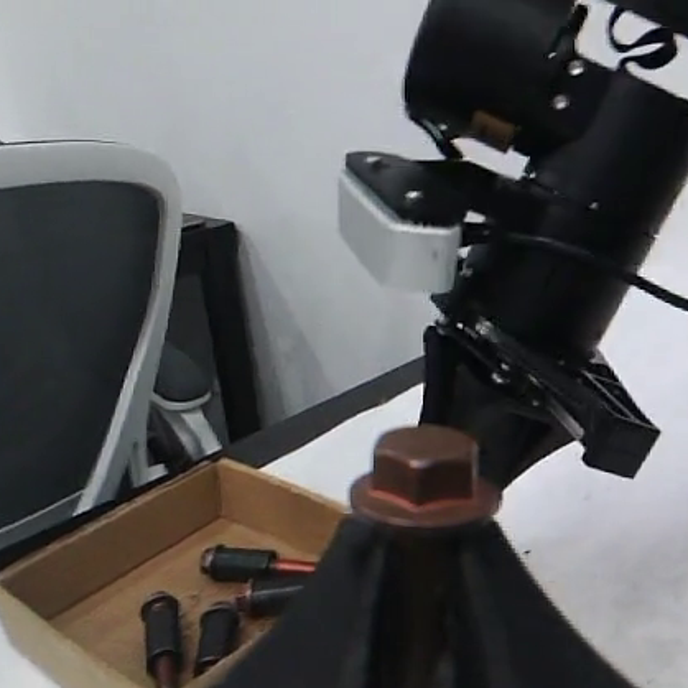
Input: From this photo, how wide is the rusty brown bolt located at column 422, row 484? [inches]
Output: 0.6
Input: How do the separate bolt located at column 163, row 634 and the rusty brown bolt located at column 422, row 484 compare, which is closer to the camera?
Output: rusty brown bolt
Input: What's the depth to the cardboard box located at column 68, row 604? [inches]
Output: 18.5
